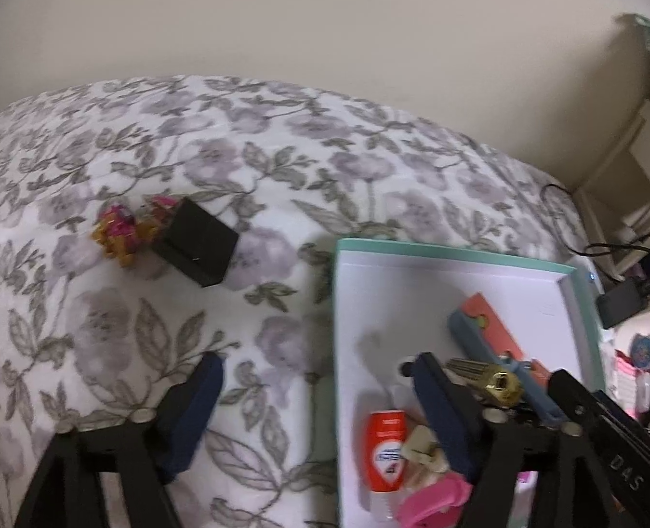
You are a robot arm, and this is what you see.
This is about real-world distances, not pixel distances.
**Question:** How far is it from the point at [313, 103] over to the point at [367, 507]? Answer in a sentence.
**Answer:** I get 416 mm.

**Question:** What's the camera's distance to the point at [70, 191]? Answer in a sentence.
**Answer:** It's about 212 mm away.

**Question:** Please give distance of the point at [339, 82] from the point at [309, 111]. Answer in a sentence.
**Answer:** They're about 93 mm apart.

**Question:** Give me the depth of the point at [309, 111]. Tell me briefly.
**Answer:** 332 mm.

**Question:** How much extra depth does the point at [339, 82] have over the point at [367, 507]? Answer in a sentence.
**Answer:** Depth difference is 233 mm.

**Question:** Looking at this photo, what's the depth of the point at [469, 52]? Tell me briefly.
**Answer:** Somewhere near 302 mm.

